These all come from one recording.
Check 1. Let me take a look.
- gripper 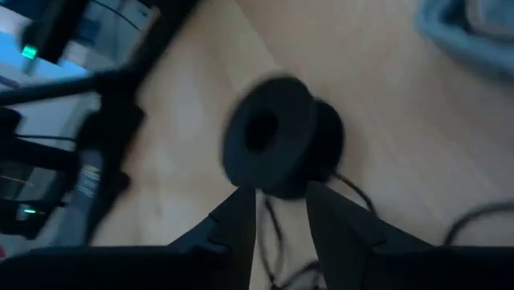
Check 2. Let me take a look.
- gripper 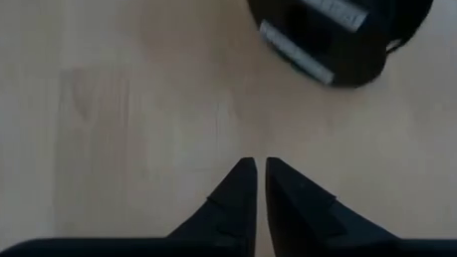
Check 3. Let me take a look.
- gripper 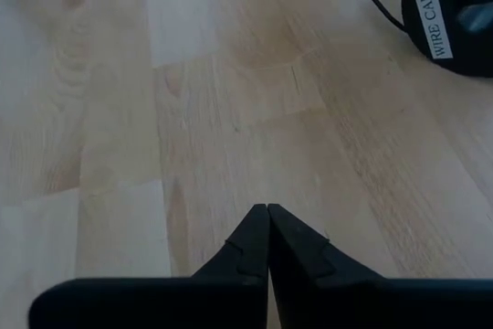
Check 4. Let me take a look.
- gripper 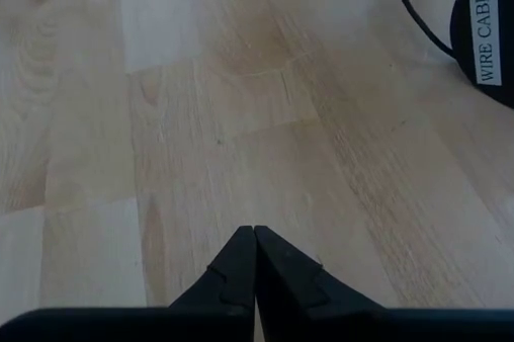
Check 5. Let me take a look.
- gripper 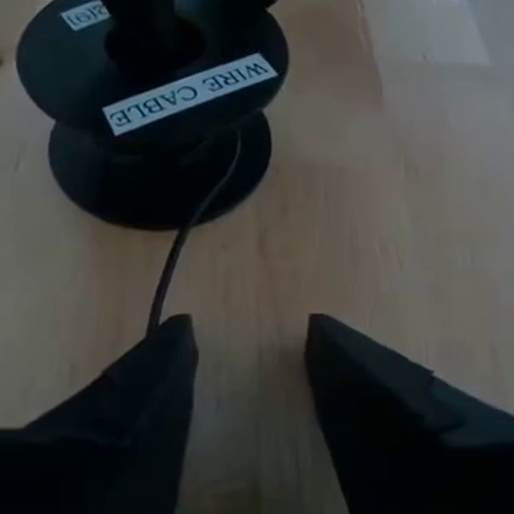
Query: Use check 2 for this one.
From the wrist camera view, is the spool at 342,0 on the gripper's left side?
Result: no
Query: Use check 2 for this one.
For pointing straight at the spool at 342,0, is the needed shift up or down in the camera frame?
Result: up
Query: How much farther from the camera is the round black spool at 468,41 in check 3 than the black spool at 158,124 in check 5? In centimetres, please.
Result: 3.4 cm
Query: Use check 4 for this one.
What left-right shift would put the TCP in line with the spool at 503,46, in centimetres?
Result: 9.9 cm right
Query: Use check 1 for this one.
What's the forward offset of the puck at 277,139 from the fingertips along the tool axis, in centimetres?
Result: 3.0 cm
